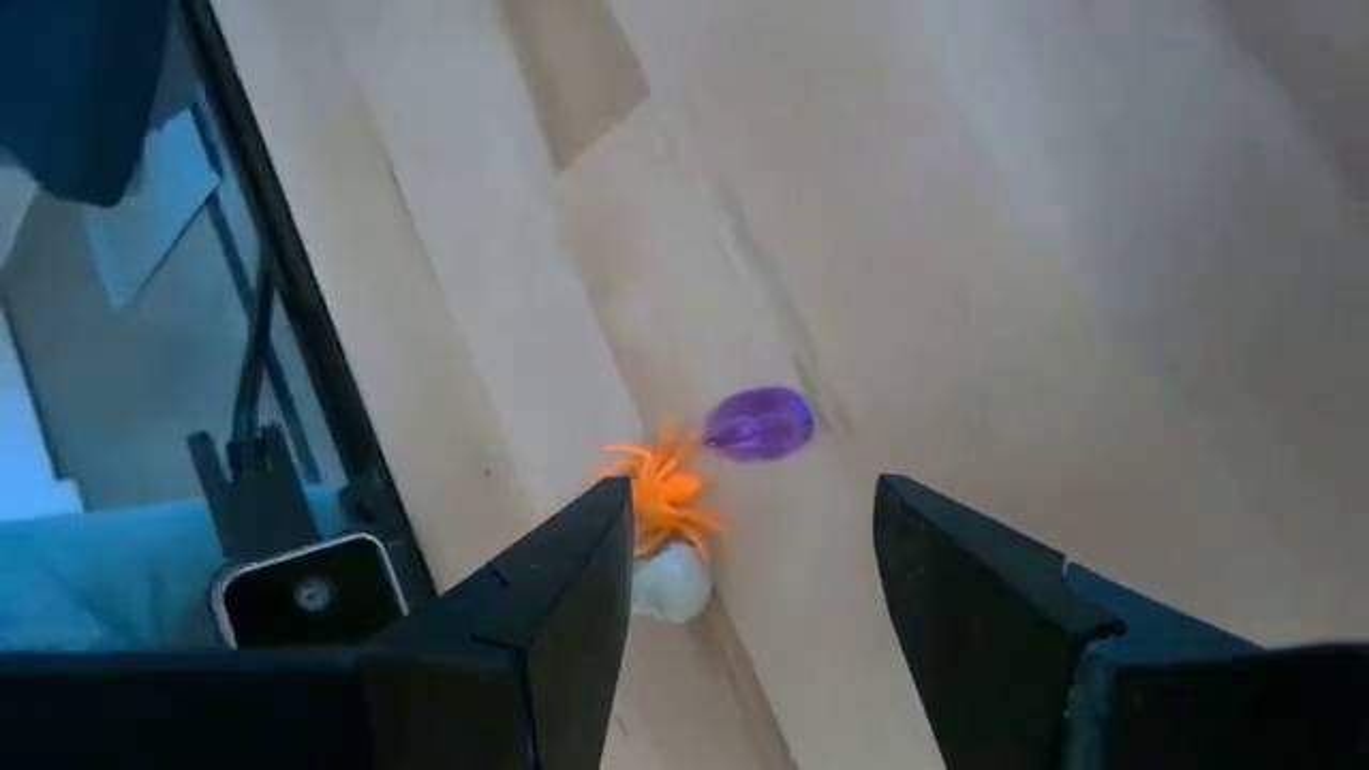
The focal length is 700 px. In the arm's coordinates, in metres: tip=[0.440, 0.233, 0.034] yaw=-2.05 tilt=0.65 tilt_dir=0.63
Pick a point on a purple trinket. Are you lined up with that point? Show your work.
Purple trinket: pixel (758, 428)
Where the gripper would land if it went straight down: (846, 470)
Offset right in the picture ≈ -0.018 m
Offset up in the picture ≈ 0.007 m
Picture right, in the arm's axes = (cos(yaw), sin(yaw)) = (cos(-2.05), sin(-2.05)) = (-0.461, -0.887)
Picture up, in the arm's axes = (-sin(yaw), cos(yaw)) = (0.887, -0.461)
Move = offset right × picture right + offset up × picture up = -0.018 × (-0.461, -0.887) + 0.007 × (0.887, -0.461) = (0.015, 0.013) m
New position = tip + move = (0.440, 0.233) + (0.015, 0.013) = (0.455, 0.246) m
Length of the move = √(0.015² + 0.013²) = 0.01985 m
Lined up (within 0.02 m)? 0.01985 < 0.02, so yes
